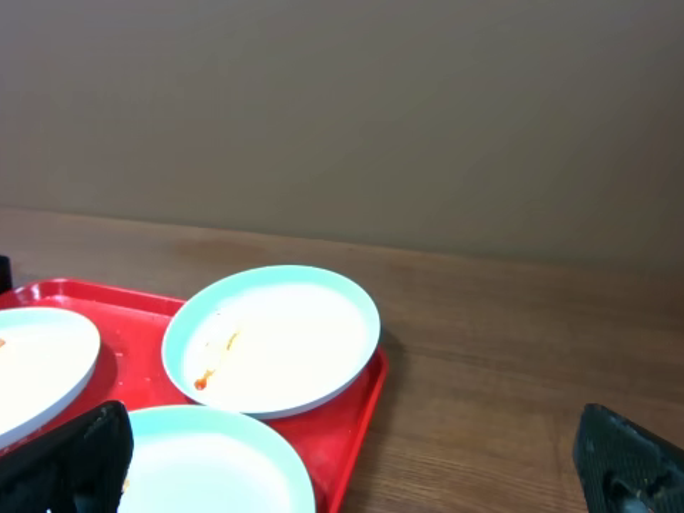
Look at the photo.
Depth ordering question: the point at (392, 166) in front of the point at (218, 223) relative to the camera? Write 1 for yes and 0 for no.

1

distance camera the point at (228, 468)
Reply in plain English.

Looks like 30.1cm.

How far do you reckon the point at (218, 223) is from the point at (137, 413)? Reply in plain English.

Close to 40.8cm.

